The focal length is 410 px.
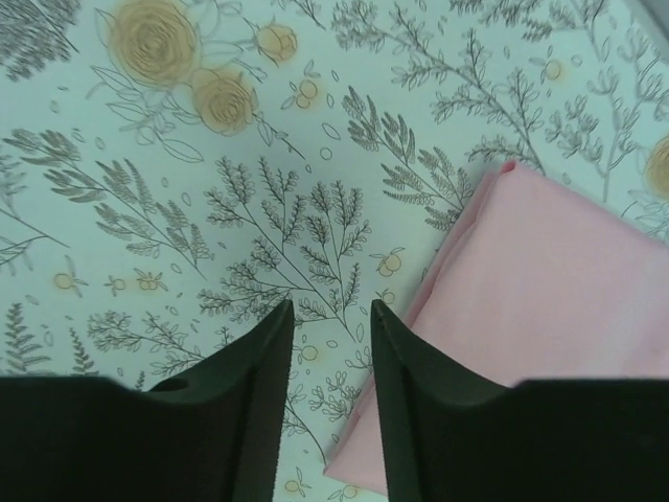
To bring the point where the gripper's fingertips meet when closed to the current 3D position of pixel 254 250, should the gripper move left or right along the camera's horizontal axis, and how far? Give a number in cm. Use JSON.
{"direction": "left", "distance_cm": 4.1}

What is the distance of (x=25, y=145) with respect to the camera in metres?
0.194

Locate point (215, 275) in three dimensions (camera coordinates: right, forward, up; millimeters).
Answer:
(-63, 218, -11)

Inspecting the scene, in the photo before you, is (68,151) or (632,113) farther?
(632,113)

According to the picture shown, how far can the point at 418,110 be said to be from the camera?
21.2 centimetres

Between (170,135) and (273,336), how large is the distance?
0.458 feet

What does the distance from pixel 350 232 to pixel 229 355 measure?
0.137m

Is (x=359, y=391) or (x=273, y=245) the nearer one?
(x=273, y=245)

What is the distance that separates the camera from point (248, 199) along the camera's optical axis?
0.695 ft

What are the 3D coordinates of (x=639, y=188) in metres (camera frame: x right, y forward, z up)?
(0.176, 0.235, 0.039)

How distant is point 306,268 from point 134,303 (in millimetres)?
93

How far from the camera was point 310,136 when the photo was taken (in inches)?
8.21

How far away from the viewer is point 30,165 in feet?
0.644

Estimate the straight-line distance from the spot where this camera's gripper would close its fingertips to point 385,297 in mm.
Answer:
88

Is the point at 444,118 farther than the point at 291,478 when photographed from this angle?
No

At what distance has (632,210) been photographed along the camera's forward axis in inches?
9.37

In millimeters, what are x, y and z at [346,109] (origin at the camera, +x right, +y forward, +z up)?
(6, 208, 74)

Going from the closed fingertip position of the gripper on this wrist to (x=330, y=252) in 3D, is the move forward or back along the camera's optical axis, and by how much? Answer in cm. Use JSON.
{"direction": "forward", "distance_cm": 7.3}

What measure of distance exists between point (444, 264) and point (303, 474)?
0.154 metres

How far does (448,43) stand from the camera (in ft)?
0.677

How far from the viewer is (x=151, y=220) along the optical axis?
20.8cm

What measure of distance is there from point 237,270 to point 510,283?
15.6 cm

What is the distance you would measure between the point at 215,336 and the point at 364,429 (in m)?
0.106

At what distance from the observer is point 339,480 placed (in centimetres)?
25.6

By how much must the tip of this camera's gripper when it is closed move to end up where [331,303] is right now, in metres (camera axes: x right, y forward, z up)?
(0.000, 0.080, -0.008)
